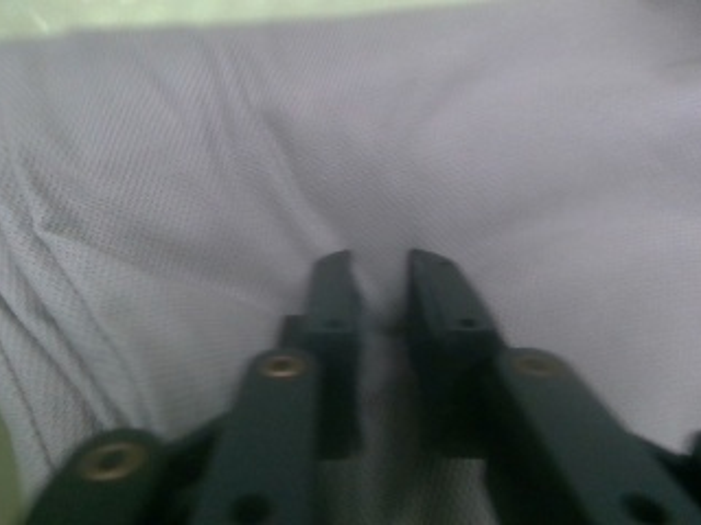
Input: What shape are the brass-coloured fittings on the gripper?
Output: They are round, like small rings.
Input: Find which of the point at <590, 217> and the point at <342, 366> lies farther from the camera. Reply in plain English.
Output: Depth comparison of the point at <590, 217> and the point at <342, 366>: the farther is the point at <590, 217>.
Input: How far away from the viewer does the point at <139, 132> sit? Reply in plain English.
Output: The camera depth at the point at <139, 132> is 10.6 cm.
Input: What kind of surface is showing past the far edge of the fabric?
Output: A pale green surface
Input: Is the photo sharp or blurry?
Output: The photo is rather soft and blurry, though some of the fabric's weave can still be made out.
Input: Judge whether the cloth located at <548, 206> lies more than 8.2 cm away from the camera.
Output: Yes.
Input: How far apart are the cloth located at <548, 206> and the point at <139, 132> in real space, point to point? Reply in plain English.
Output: The distance from the cloth located at <548, 206> to the point at <139, 132> is 9.9 cm.
